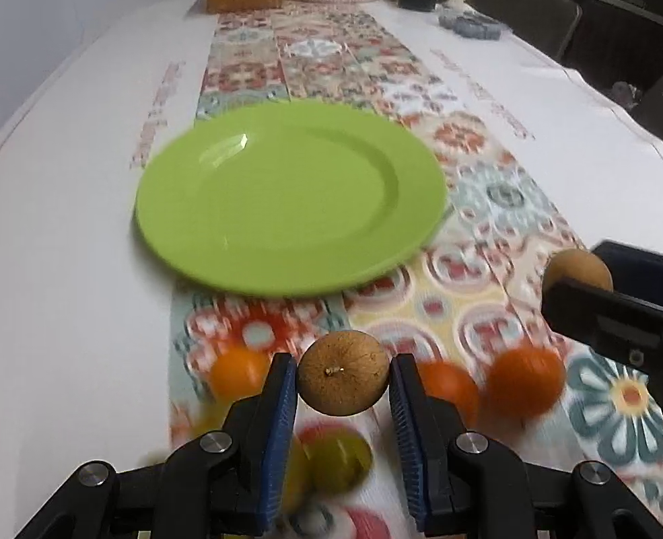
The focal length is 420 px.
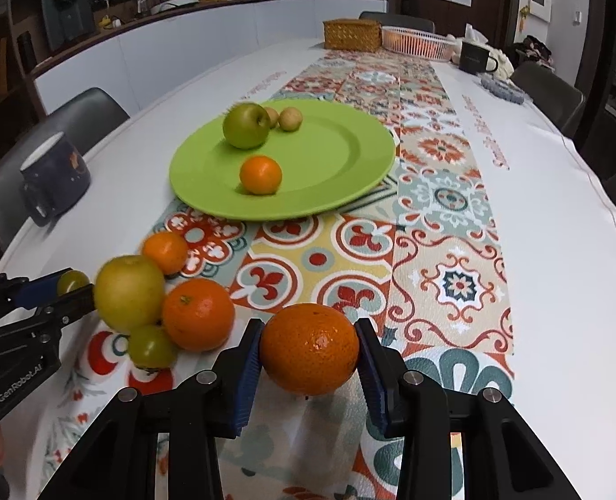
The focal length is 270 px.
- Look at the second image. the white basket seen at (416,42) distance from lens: 0.59 m
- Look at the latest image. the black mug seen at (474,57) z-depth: 0.52 m
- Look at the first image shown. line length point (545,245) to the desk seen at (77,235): 0.35 m
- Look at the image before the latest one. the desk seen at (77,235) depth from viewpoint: 0.27 m
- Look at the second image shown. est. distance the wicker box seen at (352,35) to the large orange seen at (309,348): 0.85 m
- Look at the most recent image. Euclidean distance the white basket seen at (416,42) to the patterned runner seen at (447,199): 0.72 m
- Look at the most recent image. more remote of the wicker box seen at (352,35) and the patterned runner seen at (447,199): The wicker box
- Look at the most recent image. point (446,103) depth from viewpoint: 0.37 m
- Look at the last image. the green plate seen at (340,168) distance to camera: 0.24 m
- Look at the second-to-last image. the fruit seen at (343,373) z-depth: 0.11 m
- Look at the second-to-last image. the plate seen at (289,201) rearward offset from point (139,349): 0.08 m
